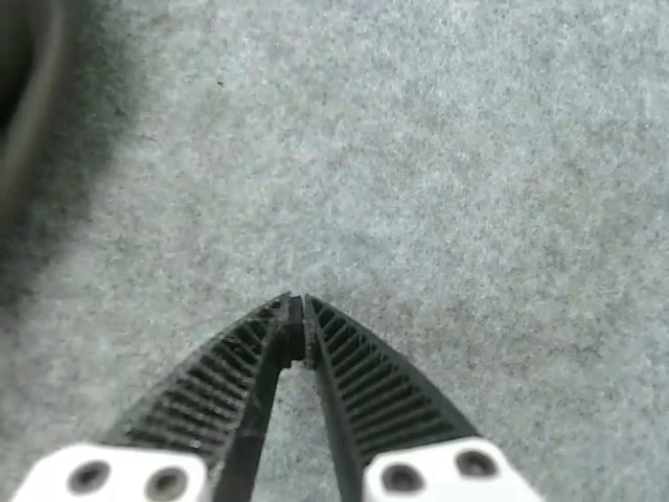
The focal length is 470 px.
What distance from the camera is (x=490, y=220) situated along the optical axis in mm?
144

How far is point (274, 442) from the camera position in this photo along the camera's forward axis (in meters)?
0.133

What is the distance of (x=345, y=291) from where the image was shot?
0.453 feet

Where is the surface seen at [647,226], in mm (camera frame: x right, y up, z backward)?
(99, 6, -148)

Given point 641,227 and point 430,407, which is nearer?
point 430,407

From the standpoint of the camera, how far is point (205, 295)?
0.135m

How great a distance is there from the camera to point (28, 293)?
13.1 centimetres

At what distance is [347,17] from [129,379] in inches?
4.84

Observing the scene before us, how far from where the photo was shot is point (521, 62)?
0.148 m

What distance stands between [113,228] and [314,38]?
8.1cm

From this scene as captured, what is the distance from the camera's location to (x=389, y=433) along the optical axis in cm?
8.5

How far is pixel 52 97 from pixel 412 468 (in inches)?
5.18

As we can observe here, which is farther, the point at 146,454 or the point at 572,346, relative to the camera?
the point at 572,346

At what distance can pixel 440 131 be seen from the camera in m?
0.144

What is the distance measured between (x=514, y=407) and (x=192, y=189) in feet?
0.373

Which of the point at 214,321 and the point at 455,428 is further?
the point at 214,321

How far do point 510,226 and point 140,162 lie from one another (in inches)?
4.36

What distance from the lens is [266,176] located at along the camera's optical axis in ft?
0.455

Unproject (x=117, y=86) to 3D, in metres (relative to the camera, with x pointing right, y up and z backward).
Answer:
(-0.061, 0.046, -0.138)

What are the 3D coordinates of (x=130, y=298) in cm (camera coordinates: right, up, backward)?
(-5.6, -1.5, -13.3)

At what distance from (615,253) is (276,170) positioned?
0.349ft
